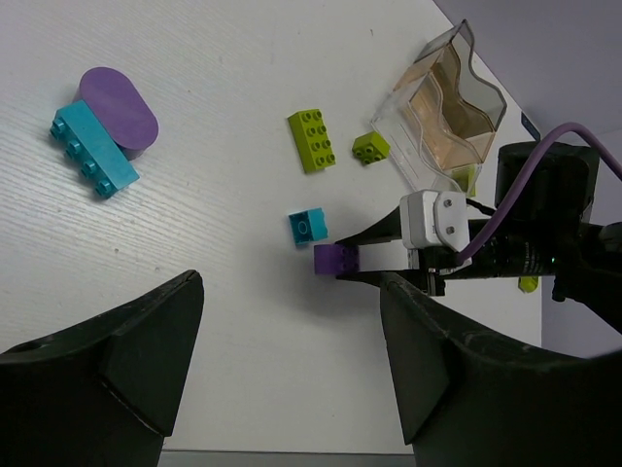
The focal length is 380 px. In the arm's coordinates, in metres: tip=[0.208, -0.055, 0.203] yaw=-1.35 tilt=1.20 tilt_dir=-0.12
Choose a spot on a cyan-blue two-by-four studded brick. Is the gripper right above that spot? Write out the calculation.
Cyan-blue two-by-four studded brick: at (76, 126)
Going straight down, the gripper lands at: (134, 294)
Error right in the image: about -0.057 m
Error up in the image: about 0.109 m
Image right, in the arm's axes = (cos(yaw), sin(yaw)) = (cos(-1.35), sin(-1.35)) = (0.219, -0.976)
Image up, in the arm's axes = (-sin(yaw), cos(yaw)) = (0.976, 0.219)
Move = error right * image right + error up * image up = -0.057 * (0.219, -0.976) + 0.109 * (0.976, 0.219) = (0.094, 0.080) m
New position = tip + move = (0.208, -0.055) + (0.094, 0.080) = (0.302, 0.025) m
Length of the move = sqrt(0.094^2 + 0.080^2) = 0.123 m
Lined up (within 0.02 m)? 0.123 >= 0.02, so no
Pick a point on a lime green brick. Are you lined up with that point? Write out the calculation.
Lime green brick: at (307, 125)
Going straight down, the gripper lands at: (134, 294)
Error right in the image: about 0.152 m
Error up in the image: about 0.180 m
Image right, in the arm's axes = (cos(yaw), sin(yaw)) = (cos(-1.35), sin(-1.35)) = (0.219, -0.976)
Image up, in the arm's axes = (-sin(yaw), cos(yaw)) = (0.976, 0.219)
Move = error right * image right + error up * image up = 0.152 * (0.219, -0.976) + 0.180 * (0.976, 0.219) = (0.209, -0.109) m
New position = tip + move = (0.208, -0.055) + (0.209, -0.109) = (0.417, -0.164) m
Length of the move = sqrt(0.209^2 + (-0.109)^2) = 0.236 m
Lined up (within 0.02 m)? 0.236 >= 0.02, so no
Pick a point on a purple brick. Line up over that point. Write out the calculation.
Purple brick: at (335, 260)
Going straight down, the gripper lands at: (134, 294)
Error right in the image: about 0.189 m
Error up in the image: about 0.040 m
Image right, in the arm's axes = (cos(yaw), sin(yaw)) = (cos(-1.35), sin(-1.35)) = (0.219, -0.976)
Image up, in the arm's axes = (-sin(yaw), cos(yaw)) = (0.976, 0.219)
Move = error right * image right + error up * image up = 0.189 * (0.219, -0.976) + 0.040 * (0.976, 0.219) = (0.080, -0.176) m
New position = tip + move = (0.208, -0.055) + (0.080, -0.176) = (0.288, -0.231) m
Length of the move = sqrt(0.080^2 + (-0.176)^2) = 0.193 m
Lined up already (within 0.02 m)? 0.193 >= 0.02, so no
